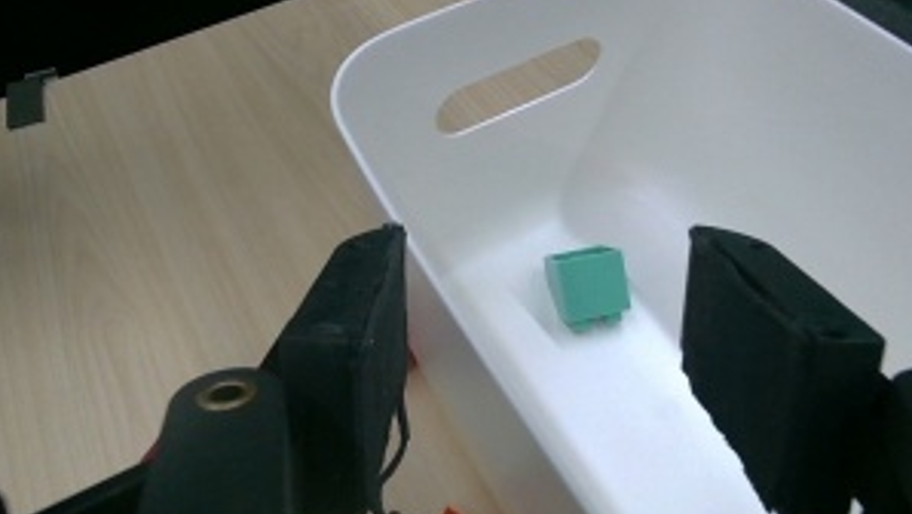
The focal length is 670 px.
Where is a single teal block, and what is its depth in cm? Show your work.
Pixel: (589, 286)
Edge pixels: (551, 296), (627, 282)
Size in the image = sqrt((627 - 551)^2 + (296 - 282)^2) = 77 px
Actual size ≈ 3.5 cm
Depth = focal length * actual size / size in the image = 670 * 3.5 / 77 = 30.5 cm
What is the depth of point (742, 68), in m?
0.28
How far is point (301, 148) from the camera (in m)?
0.40
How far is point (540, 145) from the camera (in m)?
0.32
